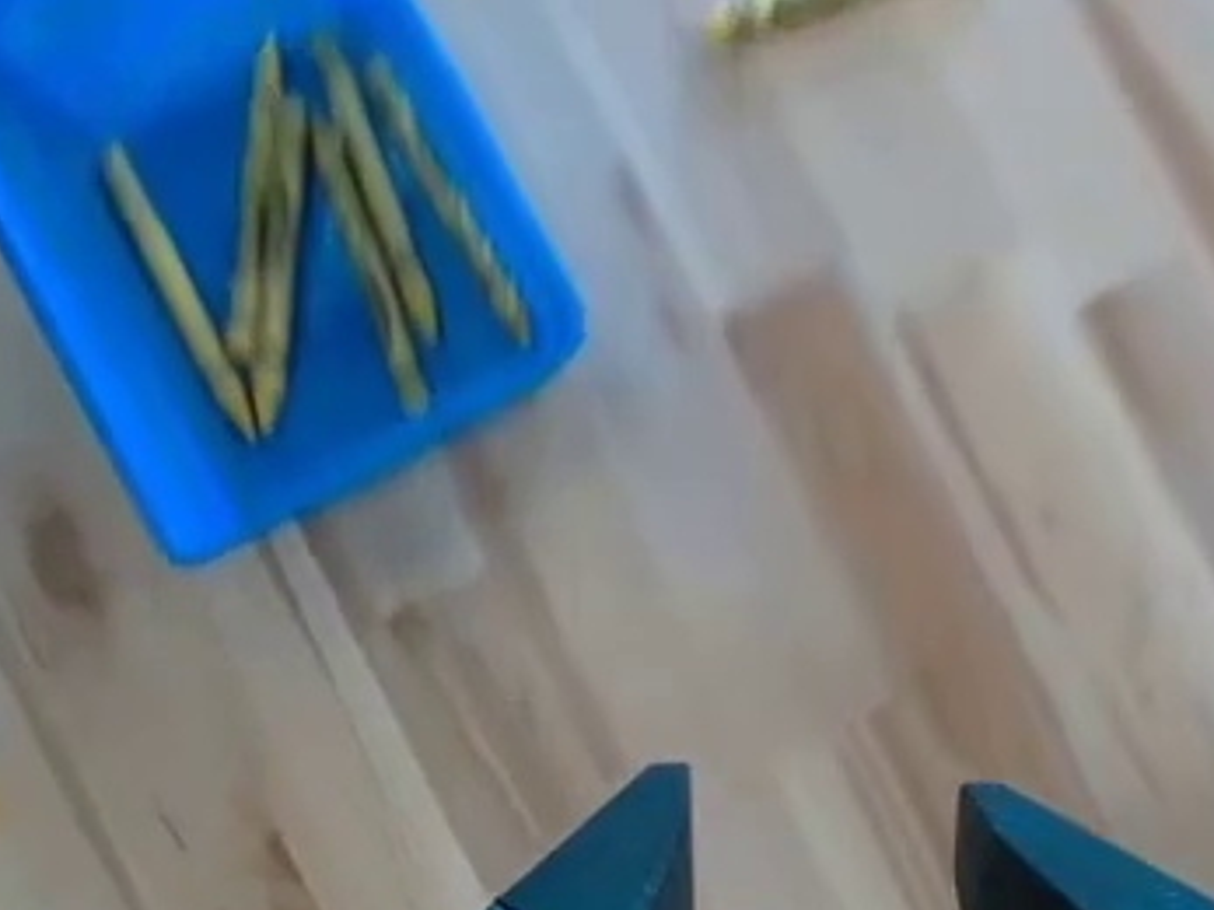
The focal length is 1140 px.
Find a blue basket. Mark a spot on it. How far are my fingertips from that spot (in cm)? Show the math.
Where the fingertips would meet: pixel (855, 820), depth ≈ 10.9 cm
Blue basket: pixel (54, 78), depth ≈ 30.0 cm
Ahead = object depth − fingertip depth = 30.0 − 10.9 = 19.1 cm
Right of the fingertips ≈ -19.5 cm
Down from the fingertips ≈ -16.5 cm
Total distance = √(ahead² + right² + down²) = √(19.1² + (-19.5)² + (-16.5)²) = 31.9 cm
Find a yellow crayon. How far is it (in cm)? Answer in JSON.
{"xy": [351, 117], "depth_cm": 31.7}
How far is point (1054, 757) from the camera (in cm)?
32.1
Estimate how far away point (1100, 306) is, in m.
0.32
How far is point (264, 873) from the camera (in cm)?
32.2
